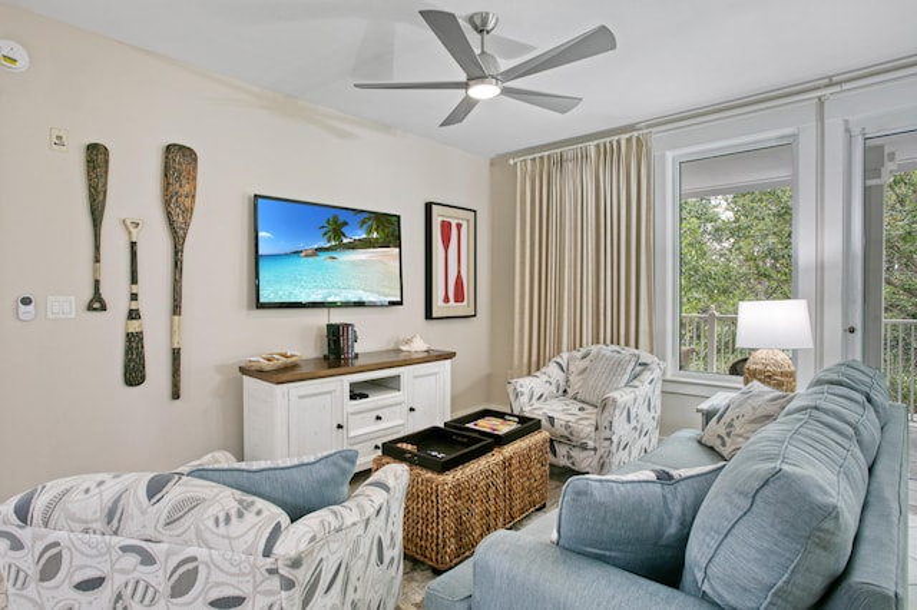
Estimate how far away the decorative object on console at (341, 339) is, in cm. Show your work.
Opposite edges: (341, 322), (341, 360)
Real size ≈ 26.7 cm
Size in the image = 360 - 322 = 38 px
Focal length ≈ 490 px
Distance from the camera = focal length * real size / size in the image = 490 * 26.7 / 38 = 344.3 cm
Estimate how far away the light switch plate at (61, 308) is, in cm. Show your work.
Opposite edges: (46, 307), (76, 307)
Real size ≈ 14.9 cm
Size in the image = 76 - 46 = 30 px
Distance from the camera = focal length * real size / size in the image = 490 * 14.9 / 30 = 243.4 cm
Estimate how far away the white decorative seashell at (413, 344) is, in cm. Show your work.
Opposite edges: (398, 347), (428, 345)
Real size ≈ 24.3 cm
Size in the image = sqrt((428 - 398)^2 + (347 - 345)^2) = 30 px
Distance from the camera = focal length * real size / size in the image = 490 * 24.3 / 30 = 396.9 cm
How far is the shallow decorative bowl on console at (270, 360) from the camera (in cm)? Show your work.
Opposite edges: (240, 366), (301, 356)
Real size ≈ 37.8 cm
Size in the image = sqrt((301 - 240)^2 + (366 - 356)^2) = 62 px
Distance from the camera = focal length * real size / size in the image = 490 * 37.8 / 62 = 298.7 cm
